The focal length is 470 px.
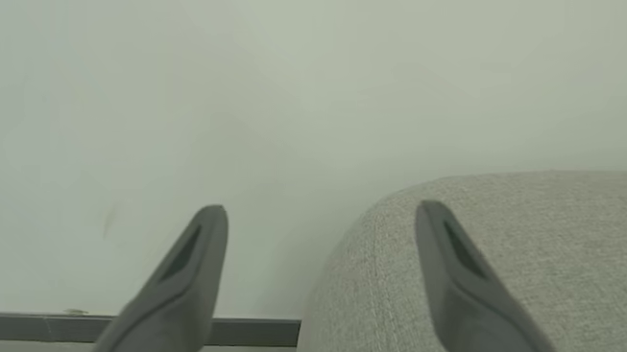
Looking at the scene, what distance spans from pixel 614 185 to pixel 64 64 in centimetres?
37.3

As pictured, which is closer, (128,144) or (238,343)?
(128,144)

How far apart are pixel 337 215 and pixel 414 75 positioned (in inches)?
5.61

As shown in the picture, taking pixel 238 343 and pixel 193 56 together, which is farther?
pixel 238 343

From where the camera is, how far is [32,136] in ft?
1.268

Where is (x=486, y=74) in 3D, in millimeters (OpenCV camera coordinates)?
(128, -76, 363)

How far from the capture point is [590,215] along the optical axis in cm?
23.0

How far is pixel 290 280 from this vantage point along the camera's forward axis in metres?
0.478

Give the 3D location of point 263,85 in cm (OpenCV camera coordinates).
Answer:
(-3.8, -6.9, 36.6)

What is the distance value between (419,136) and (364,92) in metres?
0.061

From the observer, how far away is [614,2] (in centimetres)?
33.6

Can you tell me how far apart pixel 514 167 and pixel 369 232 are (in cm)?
21.1

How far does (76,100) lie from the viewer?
370mm

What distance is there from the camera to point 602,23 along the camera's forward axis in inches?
13.52

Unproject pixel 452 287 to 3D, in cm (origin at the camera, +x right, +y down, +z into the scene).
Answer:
(2.5, 2.0, 8.4)

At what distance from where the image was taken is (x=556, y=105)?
0.378m

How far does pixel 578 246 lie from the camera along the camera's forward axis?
8.26 inches

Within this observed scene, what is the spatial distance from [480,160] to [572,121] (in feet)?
0.246

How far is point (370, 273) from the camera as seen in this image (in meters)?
0.229

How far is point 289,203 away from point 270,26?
15.7 centimetres
